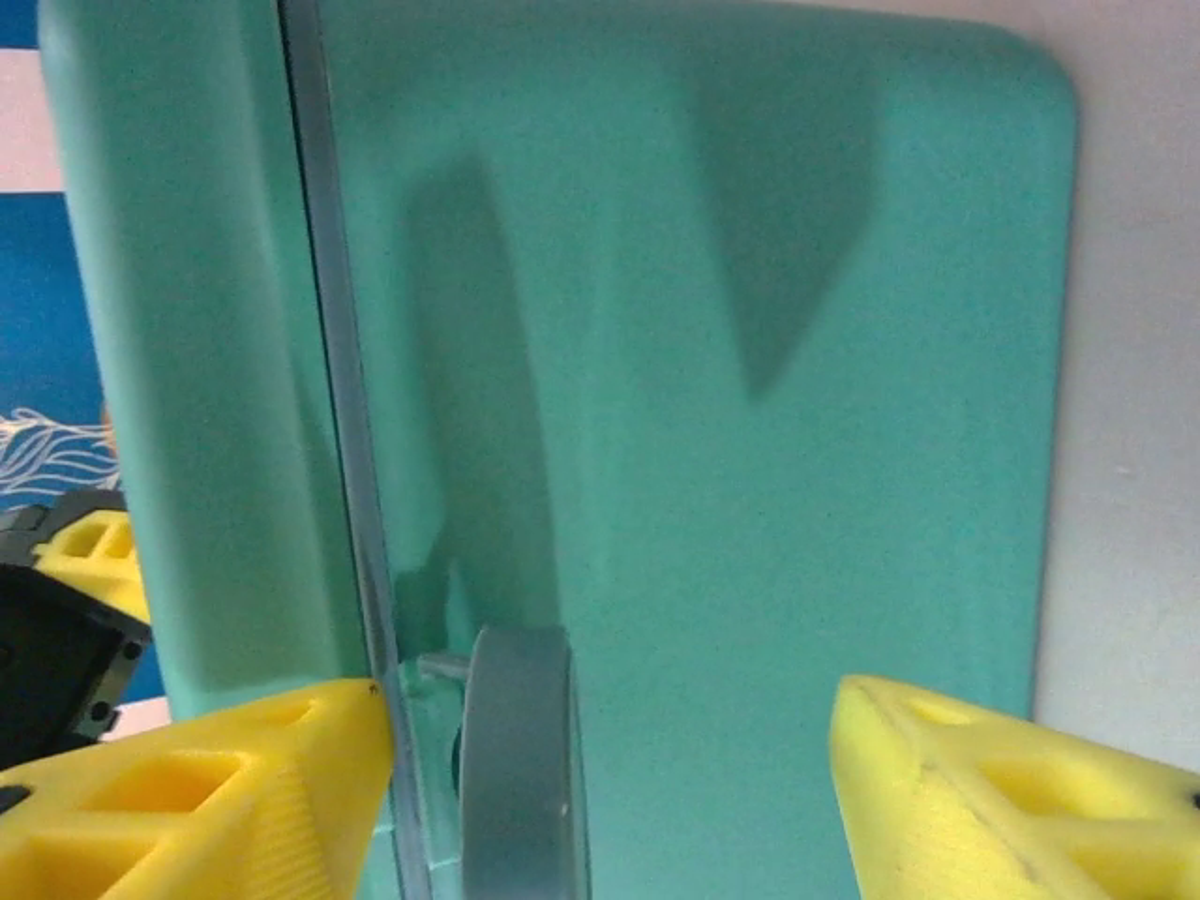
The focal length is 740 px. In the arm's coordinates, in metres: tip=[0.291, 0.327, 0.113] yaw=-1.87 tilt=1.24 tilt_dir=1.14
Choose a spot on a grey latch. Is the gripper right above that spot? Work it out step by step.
Grey latch: pixel (516, 750)
Going straight down, the gripper lands at: (1161, 583)
Offset right in the image ≈ 0.014 m, ignoring height (the point only appears left of the landing spot because of the viewpoint)
Offset up in the image ≈ 0.011 m, ignoring height (the point only appears below the landing spot because of the viewpoint)
Image right, in the arm's axes = (cos(yaw), sin(yaw)) = (cos(-1.87), sin(-1.87)) = (-0.295, -0.956)
Image up, in the arm's axes = (-sin(yaw), cos(yaw)) = (0.956, -0.295)
Move = offset right · image right + offset up · image up = 0.014 · (-0.295, -0.956) + 0.011 · (0.956, -0.295) = (0.006, -0.017) m
Target = tip + move = (0.291, 0.327) + (0.006, -0.017) = (0.297, 0.310) m
Length of the move = √(0.006² + (-0.017)²) = 0.018 m
Lined up (within 0.02 m)? 0.018 < 0.02, so yes
